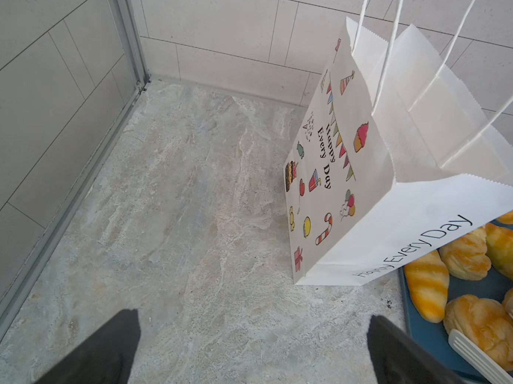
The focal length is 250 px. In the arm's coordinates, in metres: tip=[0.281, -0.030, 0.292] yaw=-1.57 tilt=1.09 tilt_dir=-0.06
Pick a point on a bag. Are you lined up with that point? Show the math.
Bag: at (376, 190)
Spot straight below the gripper: (224, 355)
Gap right in the picture ~ 0.098 m
Gap up in the picture ~ 0.087 m
Picture right, in the arm's axes = (cos(yaw), sin(yaw)) = (cos(-1.57), sin(-1.57)) = (0.001, -1.000)
Picture up, in the arm's axes = (-sin(yaw), cos(yaw)) = (1.000, 0.001)
Move = gap right * picture right + gap up * picture up = 0.098 * (0.001, -1.000) + 0.087 * (1.000, 0.001) = (0.087, -0.098) m
Target = tip + move = (0.281, -0.030) + (0.087, -0.098) = (0.368, -0.128) m
Distance to move = sqrt(0.087**2 + (-0.098)**2) = 0.131 m
Lined up (within 0.02 m)? 0.131 >= 0.02, so no
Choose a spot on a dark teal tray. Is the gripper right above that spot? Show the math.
Dark teal tray: at (428, 333)
Spot straight below the gripper: (224, 355)
Gap right in the picture ~ 0.306 m
Gap up in the picture ~ 0.026 m
Picture right, in the arm's axes = (cos(yaw), sin(yaw)) = (cos(-1.57), sin(-1.57)) = (0.001, -1.000)
Picture up, in the arm's axes = (-sin(yaw), cos(yaw)) = (1.000, 0.001)
Move = gap right * picture right + gap up * picture up = 0.306 * (0.001, -1.000) + 0.026 * (1.000, 0.001) = (0.026, -0.306) m
Target = tip + move = (0.281, -0.030) + (0.026, -0.306) = (0.307, -0.336) m
Distance to move = sqrt(0.026**2 + (-0.306)**2) = 0.307 m
Lined up (within 0.02 m)? 0.307 >= 0.02, so no
